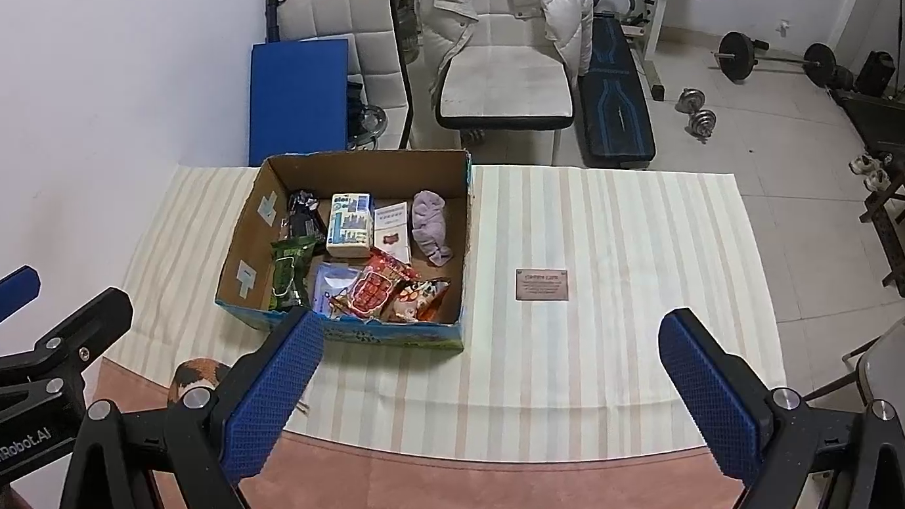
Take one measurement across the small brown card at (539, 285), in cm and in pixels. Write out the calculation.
Real size ~ 7.5 cm
Opposite edges: (515, 285), (568, 285)
Apparent size = 568 - 515 = 53 px
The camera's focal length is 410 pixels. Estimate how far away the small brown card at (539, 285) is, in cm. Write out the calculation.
Distance = focal length * real size / apparent size = 410 * 7.5 / 53 = 58.0 cm
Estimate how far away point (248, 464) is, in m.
0.061
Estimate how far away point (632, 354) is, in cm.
49.4
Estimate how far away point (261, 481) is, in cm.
38.0
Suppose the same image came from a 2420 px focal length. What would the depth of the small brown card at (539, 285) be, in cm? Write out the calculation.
Distance = focal length * real size / apparent size = 2420 * 7.5 / 53 = 342.5 cm
